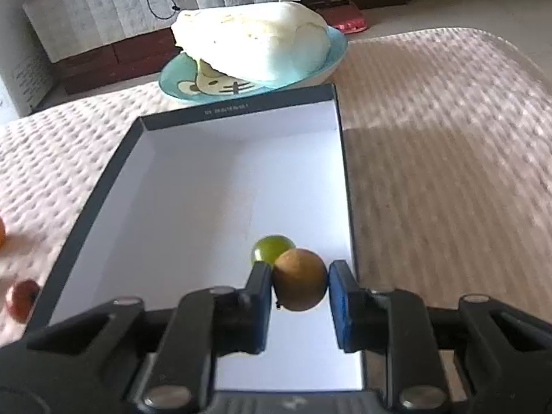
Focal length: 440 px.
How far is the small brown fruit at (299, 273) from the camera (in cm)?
14.0
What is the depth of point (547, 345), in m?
0.068
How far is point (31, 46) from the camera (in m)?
1.761
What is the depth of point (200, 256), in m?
0.269
